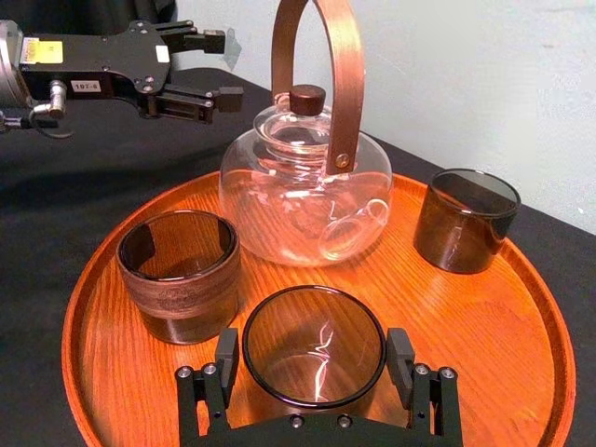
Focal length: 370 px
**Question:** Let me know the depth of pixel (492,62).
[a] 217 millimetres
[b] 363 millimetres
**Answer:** [b] 363 millimetres

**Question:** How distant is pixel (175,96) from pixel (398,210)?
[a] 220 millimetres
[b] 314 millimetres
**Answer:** [a] 220 millimetres

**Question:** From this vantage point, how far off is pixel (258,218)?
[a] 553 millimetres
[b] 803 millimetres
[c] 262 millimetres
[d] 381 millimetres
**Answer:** [c] 262 millimetres

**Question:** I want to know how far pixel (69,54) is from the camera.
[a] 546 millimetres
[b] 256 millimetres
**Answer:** [b] 256 millimetres

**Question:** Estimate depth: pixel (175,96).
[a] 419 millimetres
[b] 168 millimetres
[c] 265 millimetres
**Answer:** [c] 265 millimetres

